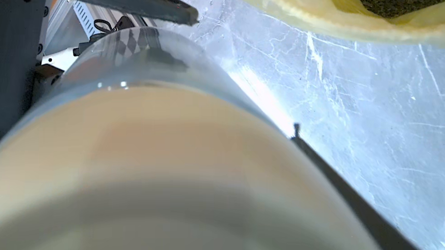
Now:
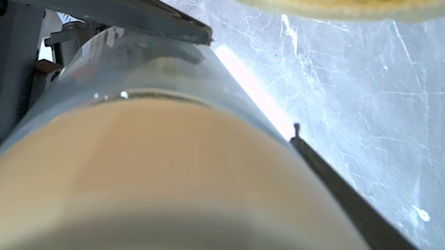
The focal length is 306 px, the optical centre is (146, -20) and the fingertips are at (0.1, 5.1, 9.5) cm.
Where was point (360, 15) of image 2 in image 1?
[396, 38]
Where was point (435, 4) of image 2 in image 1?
out of view
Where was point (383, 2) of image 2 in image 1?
[416, 28]
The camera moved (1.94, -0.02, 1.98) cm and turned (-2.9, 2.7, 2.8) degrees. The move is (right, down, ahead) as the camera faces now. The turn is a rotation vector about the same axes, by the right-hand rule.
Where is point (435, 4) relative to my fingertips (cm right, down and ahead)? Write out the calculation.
In image 1: out of view, so can't triangulate
Depth by eye ~ 8.3 cm
Right of the camera = (x - centre x) * depth / focal length = (435 - 146) * 8.3 / 306 = 7.8 cm
Down from the camera = (y - centre y) * depth / focal length = (4 - (-20)) * 8.3 / 306 = 0.7 cm
Offset = (right, down, depth) - fingertips = (7.8, 0.7, 8.3) - (0.1, 5.1, 9.5) = (7.7, -4.4, -1.2) cm
Between the fingers? no
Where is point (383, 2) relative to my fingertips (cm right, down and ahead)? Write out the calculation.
In image 1: (416, 28)
Lens distortion: small
With the camera's turn undone = (416, 28) rotated by (2.9, -2.7, -2.8) degrees = (392, -2)
Parallax in x = 392 - 383 = 9 px, too small to triangulate
Depth by eye ~ 9.2 cm
Right of the camera = (x - centre x) * depth / focal length = (383 - 146) * 9.2 / 306 = 7.1 cm
Down from the camera = (y - centre y) * depth / focal length = (2 - (-20)) * 9.2 / 306 = 0.7 cm
Offset = (right, down, depth) - fingertips = (7.1, 0.7, 9.2) - (0.1, 5.1, 9.5) = (7.0, -4.4, -0.3) cm
Between the fingers? no
